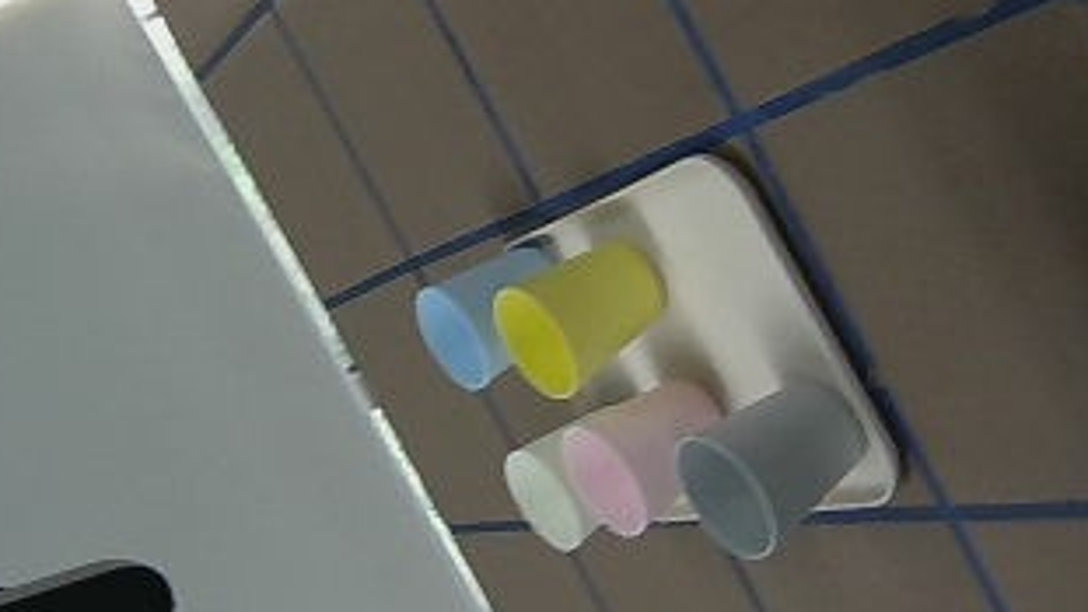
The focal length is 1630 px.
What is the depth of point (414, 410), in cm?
144.7
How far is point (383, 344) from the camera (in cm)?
143.4
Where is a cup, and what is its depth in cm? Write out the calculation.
Position in the image: (757, 470)
Edge pixels: (702, 522), (830, 393)
Apparent span = sqrt((830 - 702)^2 + (522 - 393)^2) = 182 px
Actual span: about 10.3 cm
Depth = focal length * actual span / apparent span = 1630 * 10.3 / 182 = 92.2 cm
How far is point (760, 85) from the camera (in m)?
0.834
